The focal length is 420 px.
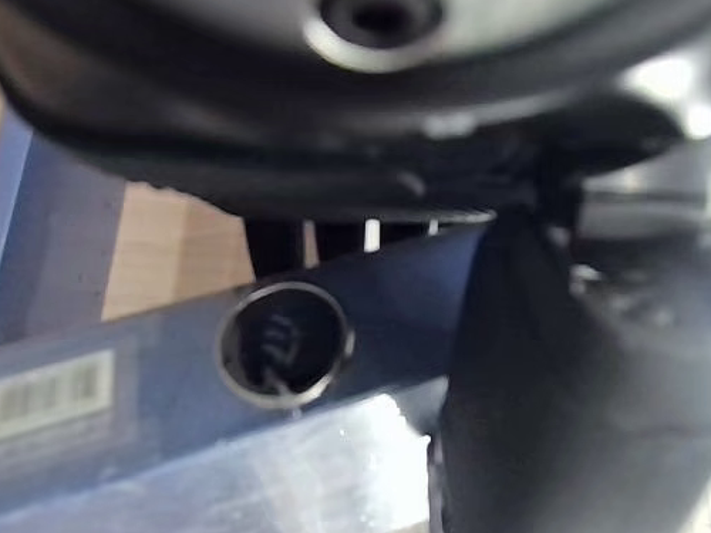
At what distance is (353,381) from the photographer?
7.2 cm

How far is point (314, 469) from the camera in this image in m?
0.080

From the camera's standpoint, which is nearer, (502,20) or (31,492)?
(502,20)

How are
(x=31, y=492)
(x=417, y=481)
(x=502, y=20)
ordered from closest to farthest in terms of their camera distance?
(x=502, y=20)
(x=31, y=492)
(x=417, y=481)

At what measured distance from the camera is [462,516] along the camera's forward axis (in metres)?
0.064

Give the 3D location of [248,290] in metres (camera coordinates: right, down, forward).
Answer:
(-0.020, 0.005, 0.080)

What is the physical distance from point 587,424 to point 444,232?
0.148ft

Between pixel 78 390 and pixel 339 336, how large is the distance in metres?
0.047

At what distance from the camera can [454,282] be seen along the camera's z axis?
7.8 centimetres

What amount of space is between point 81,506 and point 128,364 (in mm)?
24

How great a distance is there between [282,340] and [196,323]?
0.017m

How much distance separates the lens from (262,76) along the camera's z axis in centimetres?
4.9

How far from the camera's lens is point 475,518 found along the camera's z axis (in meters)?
0.061

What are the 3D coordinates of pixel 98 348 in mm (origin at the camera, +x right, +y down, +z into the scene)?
(-47, 15, 80)

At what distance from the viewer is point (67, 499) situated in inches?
2.67

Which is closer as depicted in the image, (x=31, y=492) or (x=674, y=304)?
(x=674, y=304)

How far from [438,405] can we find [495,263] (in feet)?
0.102

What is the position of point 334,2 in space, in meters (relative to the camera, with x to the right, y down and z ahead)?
(-0.002, -0.026, 0.045)

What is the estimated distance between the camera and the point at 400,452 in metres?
0.082

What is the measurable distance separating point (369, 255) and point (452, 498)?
0.148ft

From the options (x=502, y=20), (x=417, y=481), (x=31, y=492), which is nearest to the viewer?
(x=502, y=20)

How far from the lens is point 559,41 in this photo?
47mm
